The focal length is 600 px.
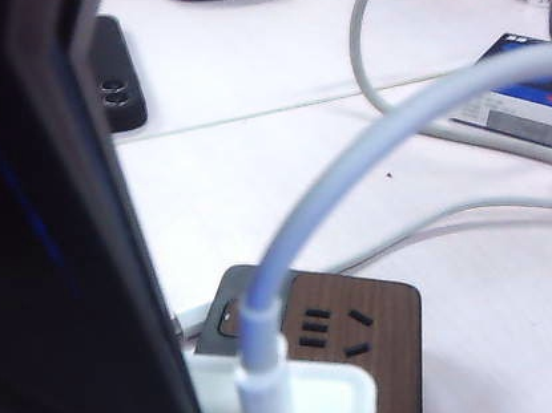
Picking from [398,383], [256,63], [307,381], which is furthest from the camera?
[256,63]

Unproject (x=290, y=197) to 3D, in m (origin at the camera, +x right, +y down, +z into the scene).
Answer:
(0.008, -0.005, 0.310)

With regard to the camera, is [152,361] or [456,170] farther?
[456,170]

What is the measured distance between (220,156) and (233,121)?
0.131ft

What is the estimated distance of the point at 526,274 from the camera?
10.30 inches

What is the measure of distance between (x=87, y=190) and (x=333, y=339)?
0.459 feet

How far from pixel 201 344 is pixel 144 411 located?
0.374 ft

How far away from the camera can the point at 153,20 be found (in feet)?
1.67

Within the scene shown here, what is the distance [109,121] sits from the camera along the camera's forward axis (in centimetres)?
35.6

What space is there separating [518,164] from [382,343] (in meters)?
0.18

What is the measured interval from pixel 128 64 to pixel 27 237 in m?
0.36

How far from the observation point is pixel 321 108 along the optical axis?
1.268 ft

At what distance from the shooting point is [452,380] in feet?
0.71

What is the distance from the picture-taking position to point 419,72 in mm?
427

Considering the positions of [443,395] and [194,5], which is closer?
[443,395]

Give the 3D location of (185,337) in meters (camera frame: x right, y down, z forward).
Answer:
(-0.035, 0.051, 0.231)

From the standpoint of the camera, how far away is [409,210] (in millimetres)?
299

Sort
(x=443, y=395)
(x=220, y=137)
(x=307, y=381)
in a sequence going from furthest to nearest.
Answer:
(x=220, y=137)
(x=443, y=395)
(x=307, y=381)

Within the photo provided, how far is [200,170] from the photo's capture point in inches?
12.99

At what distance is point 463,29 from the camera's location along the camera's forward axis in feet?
1.60

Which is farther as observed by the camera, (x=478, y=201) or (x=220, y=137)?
(x=220, y=137)

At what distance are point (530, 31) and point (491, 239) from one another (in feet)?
0.89

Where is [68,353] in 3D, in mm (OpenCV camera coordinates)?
(-25, 18, 73)
